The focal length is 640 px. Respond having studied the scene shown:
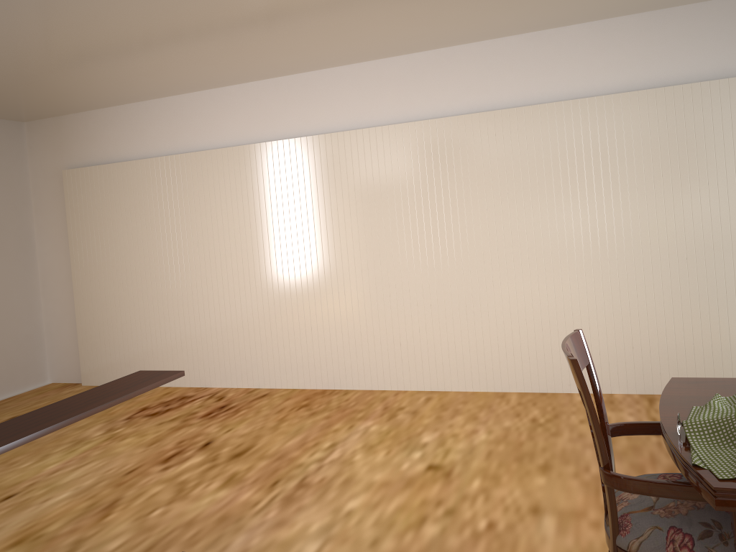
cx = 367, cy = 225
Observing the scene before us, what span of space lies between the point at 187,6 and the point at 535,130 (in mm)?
2335

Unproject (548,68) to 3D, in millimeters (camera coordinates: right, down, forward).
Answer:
(1218, -1059, 4297)

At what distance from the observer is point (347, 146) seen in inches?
187

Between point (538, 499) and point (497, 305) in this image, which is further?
point (497, 305)

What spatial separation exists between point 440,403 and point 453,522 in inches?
64.8

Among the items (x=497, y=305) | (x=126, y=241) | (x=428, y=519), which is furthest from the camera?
(x=126, y=241)

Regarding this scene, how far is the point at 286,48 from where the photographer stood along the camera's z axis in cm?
420

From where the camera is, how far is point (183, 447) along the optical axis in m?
3.85

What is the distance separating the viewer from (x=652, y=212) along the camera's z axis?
404 cm

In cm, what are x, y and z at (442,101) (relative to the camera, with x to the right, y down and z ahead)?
(53, -89, 456)

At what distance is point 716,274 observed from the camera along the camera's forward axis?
155 inches

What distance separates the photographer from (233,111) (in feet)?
16.9

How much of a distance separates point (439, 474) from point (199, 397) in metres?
2.48

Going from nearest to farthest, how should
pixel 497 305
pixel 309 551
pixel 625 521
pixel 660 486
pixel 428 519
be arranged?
1. pixel 660 486
2. pixel 625 521
3. pixel 309 551
4. pixel 428 519
5. pixel 497 305

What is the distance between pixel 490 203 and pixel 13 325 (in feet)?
14.2

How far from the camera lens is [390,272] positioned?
4.67 m

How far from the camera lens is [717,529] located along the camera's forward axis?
1.34 meters

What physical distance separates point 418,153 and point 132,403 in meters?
2.94

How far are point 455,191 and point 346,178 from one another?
0.84m

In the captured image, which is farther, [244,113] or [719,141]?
[244,113]

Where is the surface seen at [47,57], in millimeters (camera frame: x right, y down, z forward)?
(-1992, -1039, 3944)

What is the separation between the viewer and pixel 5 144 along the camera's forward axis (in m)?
5.72

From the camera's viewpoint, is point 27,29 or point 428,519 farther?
point 27,29
